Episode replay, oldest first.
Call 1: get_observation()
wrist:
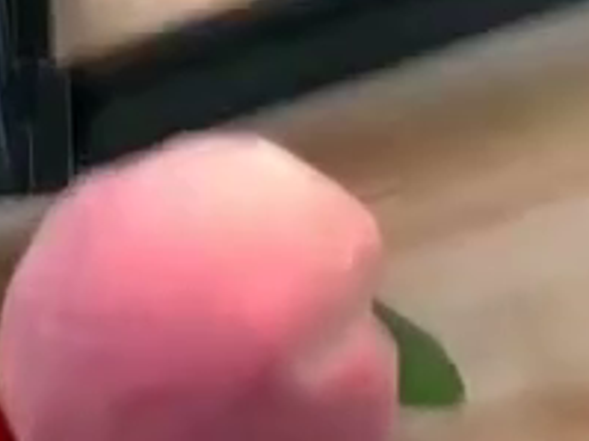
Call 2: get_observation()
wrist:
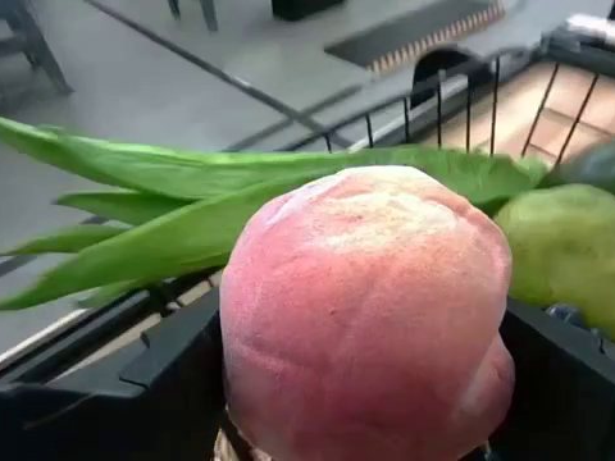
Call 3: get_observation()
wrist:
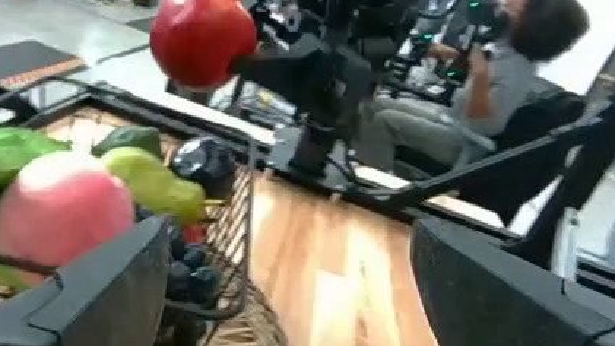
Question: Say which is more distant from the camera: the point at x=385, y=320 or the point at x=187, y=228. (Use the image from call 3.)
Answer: The point at x=385, y=320

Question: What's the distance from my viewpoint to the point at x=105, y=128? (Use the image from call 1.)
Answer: ~19 centimetres

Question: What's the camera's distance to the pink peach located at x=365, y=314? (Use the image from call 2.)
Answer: ~7 centimetres

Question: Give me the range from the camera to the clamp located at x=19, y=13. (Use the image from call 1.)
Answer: ~18 centimetres

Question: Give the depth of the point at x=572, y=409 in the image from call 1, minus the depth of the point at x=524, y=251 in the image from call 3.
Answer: -54 centimetres

